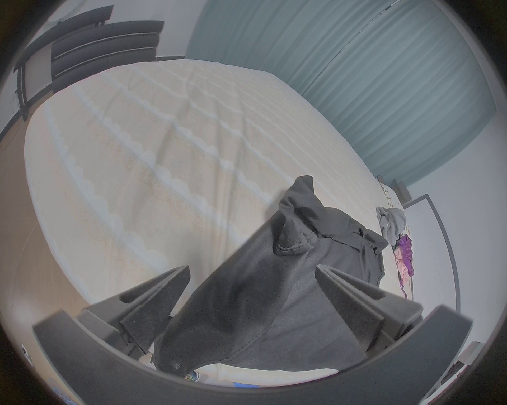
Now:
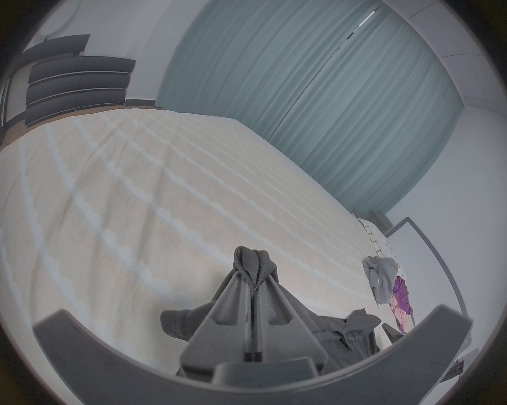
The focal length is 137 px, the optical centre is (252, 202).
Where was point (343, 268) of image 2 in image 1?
[359, 198]
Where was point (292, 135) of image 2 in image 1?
[326, 93]
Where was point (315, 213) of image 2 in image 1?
[341, 157]
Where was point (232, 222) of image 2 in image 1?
[287, 137]
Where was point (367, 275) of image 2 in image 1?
[378, 218]
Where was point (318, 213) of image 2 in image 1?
[343, 158]
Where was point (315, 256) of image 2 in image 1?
[338, 178]
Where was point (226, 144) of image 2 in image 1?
[271, 92]
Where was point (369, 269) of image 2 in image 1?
[381, 215]
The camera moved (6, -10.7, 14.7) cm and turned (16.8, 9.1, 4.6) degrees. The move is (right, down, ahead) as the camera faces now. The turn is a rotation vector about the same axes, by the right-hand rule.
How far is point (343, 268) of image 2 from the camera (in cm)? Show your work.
Match in image 1: (359, 198)
Lens distortion: too large to triangulate
Depth ≈ 35.0 cm
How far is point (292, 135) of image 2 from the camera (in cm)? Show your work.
Match in image 1: (326, 93)
Lens distortion: too large to triangulate
Depth ≈ 123.5 cm
